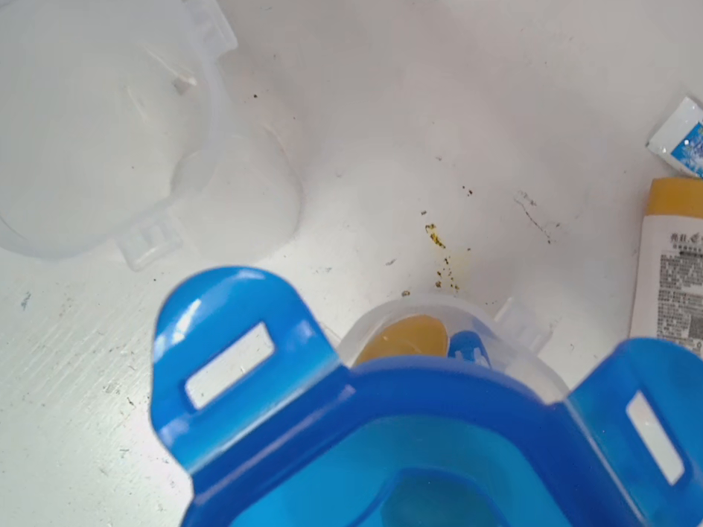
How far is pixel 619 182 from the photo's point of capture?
0.884 feet

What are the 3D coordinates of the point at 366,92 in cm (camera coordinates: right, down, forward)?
(1.1, -8.6, 27.9)

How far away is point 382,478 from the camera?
0.282 feet

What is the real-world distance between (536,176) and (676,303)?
0.09m

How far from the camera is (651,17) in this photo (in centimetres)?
27.5

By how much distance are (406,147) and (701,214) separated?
0.15m

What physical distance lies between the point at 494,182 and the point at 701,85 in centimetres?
12.6

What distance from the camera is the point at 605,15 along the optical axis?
0.906 ft

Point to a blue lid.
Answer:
(404, 525)

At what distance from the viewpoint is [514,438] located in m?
0.08

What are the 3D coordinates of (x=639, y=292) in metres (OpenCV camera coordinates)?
(0.150, 0.015, 0.248)

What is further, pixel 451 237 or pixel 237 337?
pixel 451 237

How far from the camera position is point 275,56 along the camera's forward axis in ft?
0.93

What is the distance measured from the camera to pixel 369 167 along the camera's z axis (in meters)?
0.28

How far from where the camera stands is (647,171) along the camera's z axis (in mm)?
269

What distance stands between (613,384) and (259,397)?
62mm

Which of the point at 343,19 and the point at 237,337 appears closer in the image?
the point at 237,337
